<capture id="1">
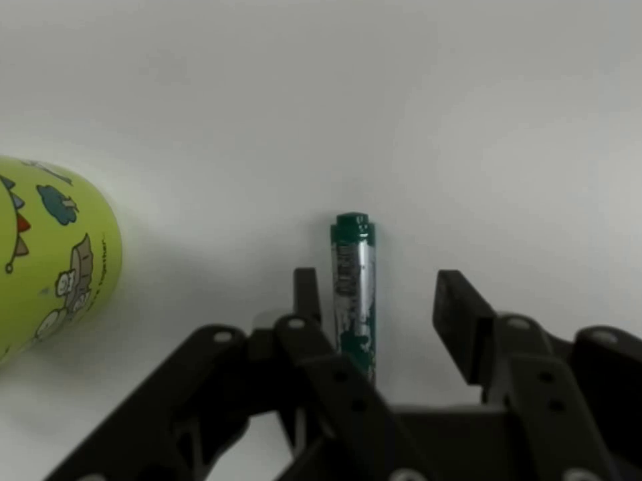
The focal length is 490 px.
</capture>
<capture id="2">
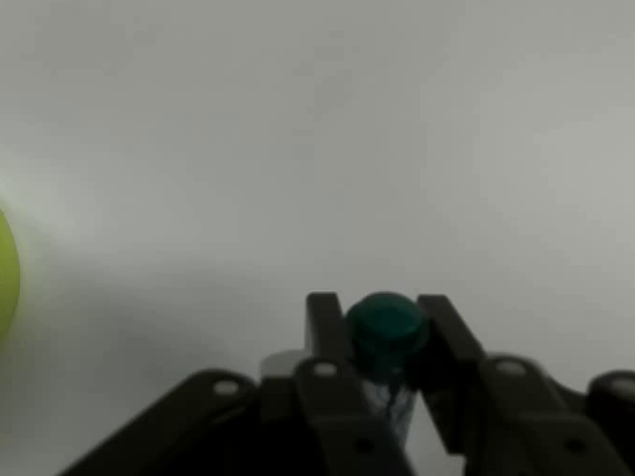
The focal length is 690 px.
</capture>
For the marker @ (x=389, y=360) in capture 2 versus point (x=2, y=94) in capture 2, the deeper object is point (x=2, y=94) in capture 2.
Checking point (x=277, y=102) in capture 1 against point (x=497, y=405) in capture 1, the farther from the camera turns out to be point (x=277, y=102) in capture 1.
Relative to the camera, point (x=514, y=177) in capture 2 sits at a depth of 227 millimetres.
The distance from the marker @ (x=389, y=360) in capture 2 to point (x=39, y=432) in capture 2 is 144 millimetres.
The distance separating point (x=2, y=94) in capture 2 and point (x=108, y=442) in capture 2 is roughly 163 millimetres.
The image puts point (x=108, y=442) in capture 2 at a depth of 102 millimetres.
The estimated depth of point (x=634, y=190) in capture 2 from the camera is 227 millimetres.
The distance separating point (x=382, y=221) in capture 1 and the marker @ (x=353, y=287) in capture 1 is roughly 35 millimetres.
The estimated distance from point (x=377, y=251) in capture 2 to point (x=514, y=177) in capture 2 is 49 millimetres.
